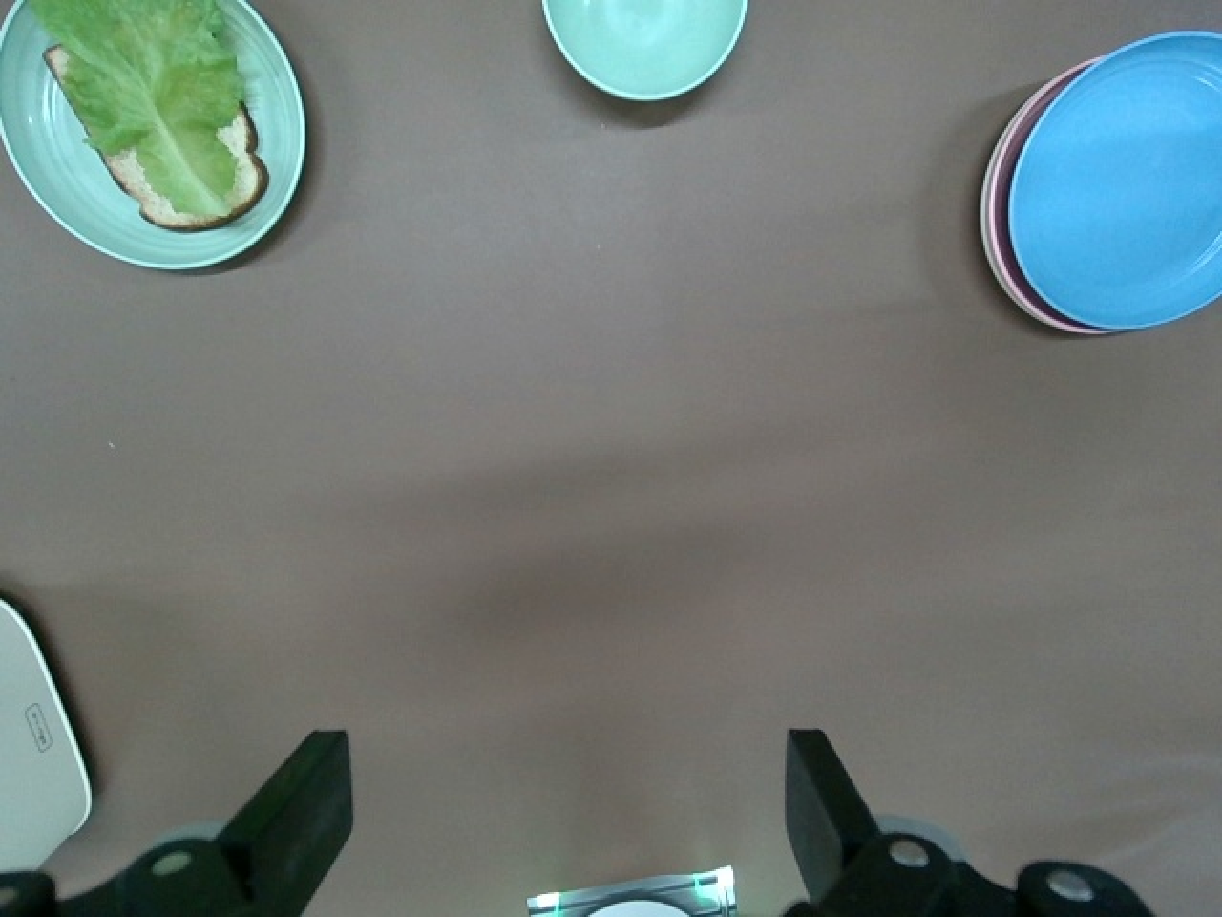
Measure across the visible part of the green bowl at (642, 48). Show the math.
Physical size ≈ 11.2 cm
Opposite edges: (562, 50), (730, 50)
Size in pixels = 730 - 562 = 168 px
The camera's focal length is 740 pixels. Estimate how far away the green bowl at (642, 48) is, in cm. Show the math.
Distance from the camera = focal length × physical size / size in pixels = 740 × 11.2 / 168 = 49.3 cm
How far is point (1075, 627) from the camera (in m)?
0.655
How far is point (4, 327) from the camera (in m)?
0.542
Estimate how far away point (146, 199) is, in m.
0.510
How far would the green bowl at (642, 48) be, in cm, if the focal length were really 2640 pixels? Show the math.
Distance from the camera = focal length × physical size / size in pixels = 2640 × 11.2 / 168 = 176.0 cm
